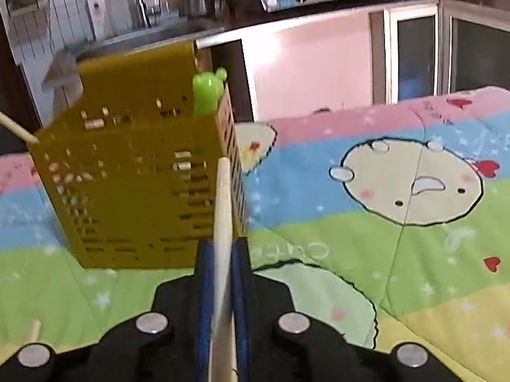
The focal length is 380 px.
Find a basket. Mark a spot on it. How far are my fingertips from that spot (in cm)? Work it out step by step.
Where the fingertips would meet: at (222, 254), depth ≈ 12.9 cm
Basket: at (126, 163), depth ≈ 26.6 cm
Ahead = object depth - fingertip depth = 26.6 - 12.9 = 13.7 cm
Right of the fingertips ≈ -6.7 cm
Down from the fingertips ≈ -2.6 cm
Straight-line distance = sqrt(ahead^2 + right^2 + down^2) = sqrt(13.7^2 + (-6.7)^2 + (-2.6)^2) = 15.5 cm
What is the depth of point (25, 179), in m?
0.478
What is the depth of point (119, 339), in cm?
6.9
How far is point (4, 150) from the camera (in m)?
1.605
